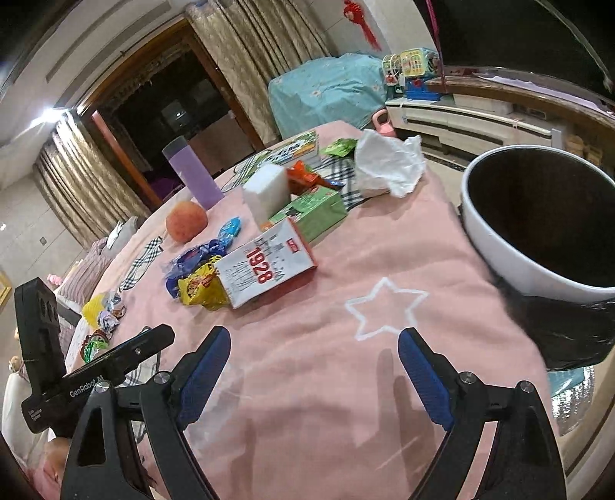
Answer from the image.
- true width of the white block: 5.8 centimetres
- further back: the crumpled white bag or the low cabinet: the low cabinet
- Distance (the low cabinet @ [481, 115], the crumpled white bag @ [388, 164]): 97.6 centimetres
- direct distance the green box @ [313, 212]–the white block @ [267, 192]: 5.4 centimetres
